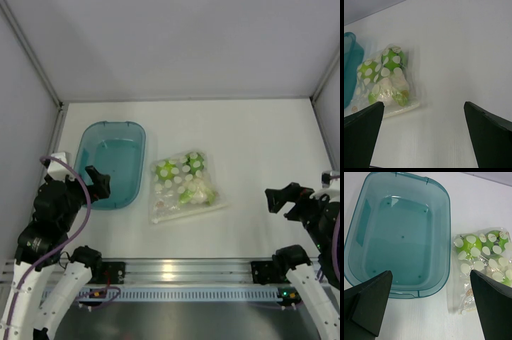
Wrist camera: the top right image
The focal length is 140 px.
The bag at pixel column 385, row 84 is at a depth of 39.7 centimeters.
The depth of point column 417, row 150 is 37.4 centimeters.
From the camera, point column 470, row 14 is more distant than point column 483, row 51 by 6.8 centimeters.
Seen from the camera, point column 445, row 74 lies at a depth of 42.3 centimeters.
From the viewpoint of this photo, point column 433, row 66 is 45.0 centimeters away.
The depth of point column 344, row 65 is 66.9 centimeters.
The distance between the lens and point column 497, row 79 is 35.4 centimeters.
